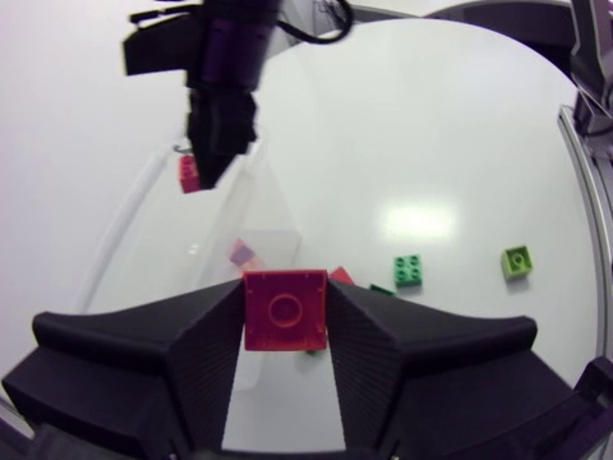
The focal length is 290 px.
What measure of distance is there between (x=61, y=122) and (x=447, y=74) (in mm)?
818

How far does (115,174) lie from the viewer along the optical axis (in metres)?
0.564

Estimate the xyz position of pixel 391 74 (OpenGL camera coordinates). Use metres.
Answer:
(0.191, 0.331, -0.545)

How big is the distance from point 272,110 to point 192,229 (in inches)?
12.91

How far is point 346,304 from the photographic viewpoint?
0.080m

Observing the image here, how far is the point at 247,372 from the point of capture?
32.5cm

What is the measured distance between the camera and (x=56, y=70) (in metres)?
0.366

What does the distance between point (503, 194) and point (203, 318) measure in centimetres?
39.7

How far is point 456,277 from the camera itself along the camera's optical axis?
301 mm

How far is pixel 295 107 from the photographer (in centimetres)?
59.3

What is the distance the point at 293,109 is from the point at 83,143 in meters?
0.480

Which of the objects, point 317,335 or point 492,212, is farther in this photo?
point 492,212

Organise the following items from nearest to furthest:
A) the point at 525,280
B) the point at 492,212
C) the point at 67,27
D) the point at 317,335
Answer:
1. the point at 317,335
2. the point at 525,280
3. the point at 492,212
4. the point at 67,27

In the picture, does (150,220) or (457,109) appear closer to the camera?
(457,109)

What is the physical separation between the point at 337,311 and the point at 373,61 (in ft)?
2.229

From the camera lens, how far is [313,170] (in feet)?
1.545

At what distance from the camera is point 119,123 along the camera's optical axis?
1.805 feet

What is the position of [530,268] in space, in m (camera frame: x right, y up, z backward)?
(0.248, -0.048, -0.247)

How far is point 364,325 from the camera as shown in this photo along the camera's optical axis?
0.064 m

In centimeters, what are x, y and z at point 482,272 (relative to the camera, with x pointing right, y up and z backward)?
(20.4, -5.3, -29.1)

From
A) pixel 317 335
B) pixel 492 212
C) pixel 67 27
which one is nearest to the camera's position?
pixel 317 335

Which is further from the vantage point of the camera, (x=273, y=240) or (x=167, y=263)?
(x=167, y=263)

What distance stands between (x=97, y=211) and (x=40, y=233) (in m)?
0.155
